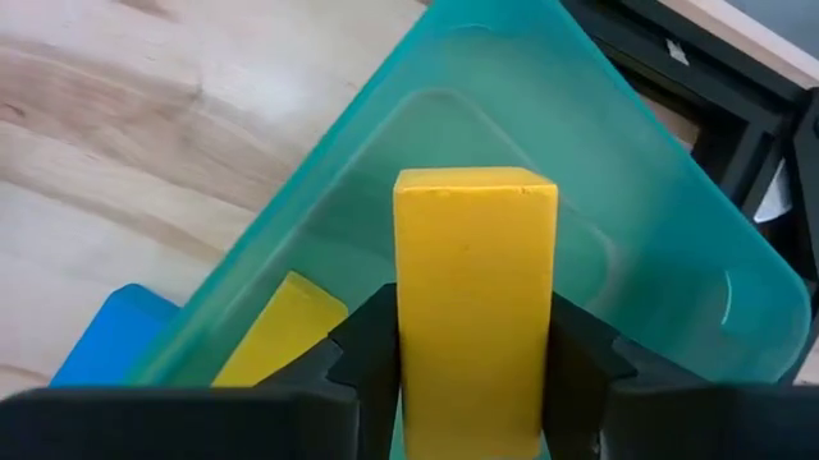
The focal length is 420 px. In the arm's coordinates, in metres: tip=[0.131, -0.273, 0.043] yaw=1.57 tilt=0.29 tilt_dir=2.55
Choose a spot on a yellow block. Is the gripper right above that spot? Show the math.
Yellow block: at (474, 281)
Where the gripper would land: (456, 303)
Error right in the picture ≈ -0.004 m
Error up in the picture ≈ 0.013 m
Picture right, in the arm's axes = (cos(yaw), sin(yaw)) = (cos(1.57), sin(1.57)) = (0.001, 1.000)
Picture up, in the arm's axes = (-sin(yaw), cos(yaw)) = (-1.000, 0.001)
Move = error right · picture right + error up · picture up = -0.004 · (0.001, 1.000) + 0.013 · (-1.000, 0.001) = (-0.013, -0.004) m
Target = tip + move = (0.131, -0.273) + (-0.013, -0.004) = (0.118, -0.277) m
Distance to move = √((-0.013)² + (-0.004)²) = 0.014 m
Lined up (within 0.02 m)? 0.014 < 0.02, so yes
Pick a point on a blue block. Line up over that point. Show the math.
Blue block: at (109, 337)
Where the gripper would land: (456, 303)
Error right in the picture ≈ -0.102 m
Error up in the picture ≈ -0.016 m
Picture right, in the arm's axes = (cos(yaw), sin(yaw)) = (cos(1.57), sin(1.57)) = (0.001, 1.000)
Picture up, in the arm's axes = (-sin(yaw), cos(yaw)) = (-1.000, 0.001)
Move = error right · picture right + error up · picture up = -0.102 · (0.001, 1.000) + (-0.016) · (-1.000, 0.001) = (0.016, -0.102) m
Target = tip + move = (0.131, -0.273) + (0.016, -0.102) = (0.147, -0.375) m
Distance to move = √(0.016² + (-0.102)²) = 0.103 m
Lined up before the move (within 0.02 m)? 0.103 ≥ 0.02, so no
